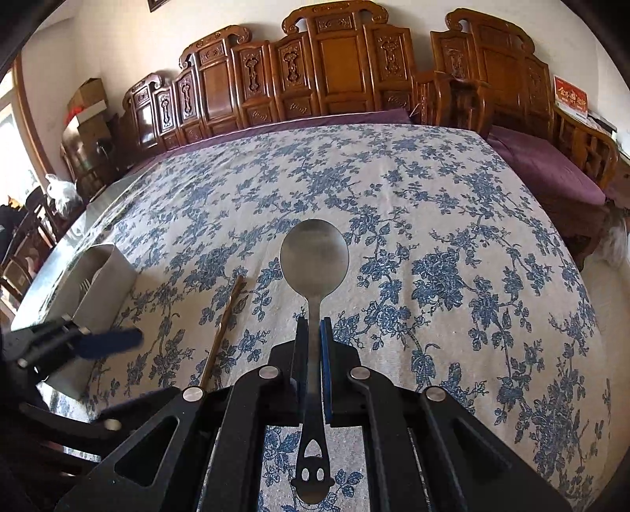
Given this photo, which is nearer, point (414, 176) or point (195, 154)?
point (414, 176)

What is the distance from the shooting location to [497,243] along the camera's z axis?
201mm

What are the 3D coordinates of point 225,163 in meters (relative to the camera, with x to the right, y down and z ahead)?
(-0.187, -0.218, 0.462)

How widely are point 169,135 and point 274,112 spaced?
0.815 m

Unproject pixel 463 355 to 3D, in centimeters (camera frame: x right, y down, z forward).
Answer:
(10.8, 6.5, 14.1)

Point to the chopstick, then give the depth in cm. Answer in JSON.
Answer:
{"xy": [223, 326], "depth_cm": 19.5}

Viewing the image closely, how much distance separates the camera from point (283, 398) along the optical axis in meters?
0.071

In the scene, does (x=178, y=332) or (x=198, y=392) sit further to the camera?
(x=178, y=332)

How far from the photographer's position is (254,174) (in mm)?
391

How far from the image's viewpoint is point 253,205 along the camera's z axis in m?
0.313

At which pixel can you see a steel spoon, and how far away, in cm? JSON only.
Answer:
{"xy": [314, 256], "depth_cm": 14.8}

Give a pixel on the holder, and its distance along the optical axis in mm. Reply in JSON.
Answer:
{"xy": [106, 272], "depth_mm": 212}

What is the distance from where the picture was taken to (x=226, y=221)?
11.97 inches

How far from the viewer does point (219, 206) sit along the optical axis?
334mm

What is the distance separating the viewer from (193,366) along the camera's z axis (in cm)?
17.3

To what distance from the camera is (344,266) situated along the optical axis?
0.150m

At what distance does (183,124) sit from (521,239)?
1714mm

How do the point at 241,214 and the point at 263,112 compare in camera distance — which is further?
the point at 263,112

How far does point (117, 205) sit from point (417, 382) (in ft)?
2.503

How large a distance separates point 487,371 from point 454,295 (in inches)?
2.74
